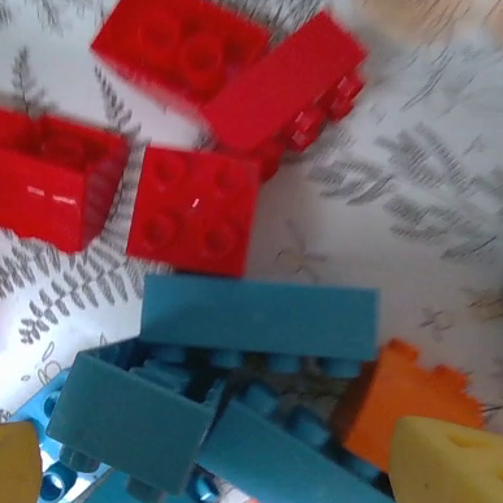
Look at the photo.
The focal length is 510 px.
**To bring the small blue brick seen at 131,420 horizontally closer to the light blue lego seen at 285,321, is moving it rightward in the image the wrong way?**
no

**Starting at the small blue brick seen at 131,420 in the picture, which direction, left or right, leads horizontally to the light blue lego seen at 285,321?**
right

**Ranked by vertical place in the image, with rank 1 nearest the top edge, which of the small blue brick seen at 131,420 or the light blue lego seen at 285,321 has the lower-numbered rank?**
the light blue lego

